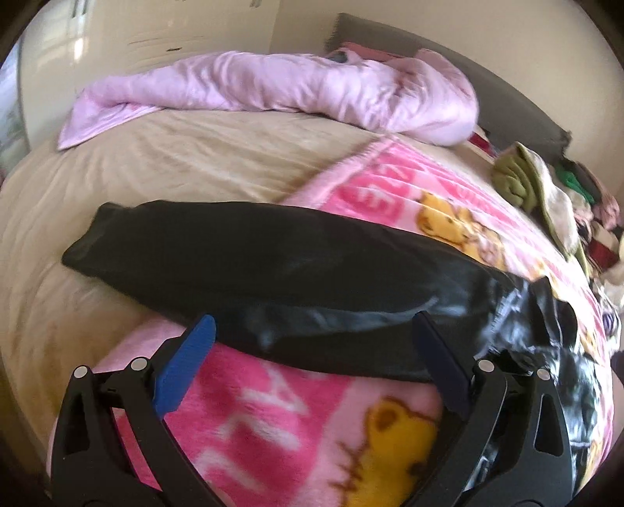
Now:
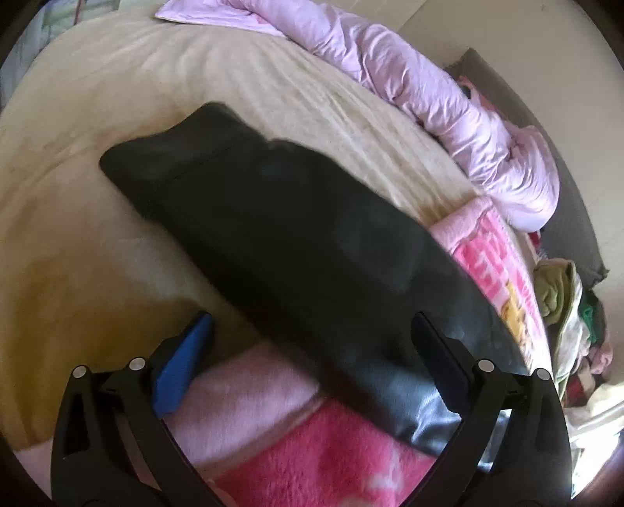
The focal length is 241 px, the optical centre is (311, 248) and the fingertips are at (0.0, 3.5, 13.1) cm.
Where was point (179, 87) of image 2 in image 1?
[90, 199]
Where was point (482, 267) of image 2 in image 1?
[369, 197]
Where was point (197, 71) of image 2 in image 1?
[98, 182]
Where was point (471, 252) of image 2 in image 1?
[348, 192]
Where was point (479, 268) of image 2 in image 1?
[366, 200]
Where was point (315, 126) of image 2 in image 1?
[179, 177]
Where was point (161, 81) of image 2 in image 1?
[79, 200]
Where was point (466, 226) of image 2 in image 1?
[337, 174]
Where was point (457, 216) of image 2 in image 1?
[324, 171]
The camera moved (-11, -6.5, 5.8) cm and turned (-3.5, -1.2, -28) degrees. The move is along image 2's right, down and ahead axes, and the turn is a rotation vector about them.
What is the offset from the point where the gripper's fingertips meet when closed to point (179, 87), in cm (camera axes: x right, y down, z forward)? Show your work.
Match in image 1: (90, 199)
Lens distortion: too large to triangulate
Estimated depth ≈ 16.5 cm
Right of the camera ≈ -12.5 cm
Down from the camera ≈ -15.3 cm
Offset = (right, down, depth) − fingertips = (-12.5, -15.3, 16.5) − (0.0, 3.5, 13.1) = (-12.5, -18.8, 3.4) cm
Between the fingers? no
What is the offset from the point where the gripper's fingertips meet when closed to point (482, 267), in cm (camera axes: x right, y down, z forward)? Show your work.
Match in image 1: (369, 197)
Lens distortion: too large to triangulate
Estimated depth ≈ 25.6 cm
Right of the camera ≈ 22.5 cm
Down from the camera ≈ 2.6 cm
Offset = (right, down, depth) − fingertips = (22.5, 2.6, 25.6) − (0.0, 3.5, 13.1) = (22.5, -0.9, 12.5) cm
Between the fingers? no
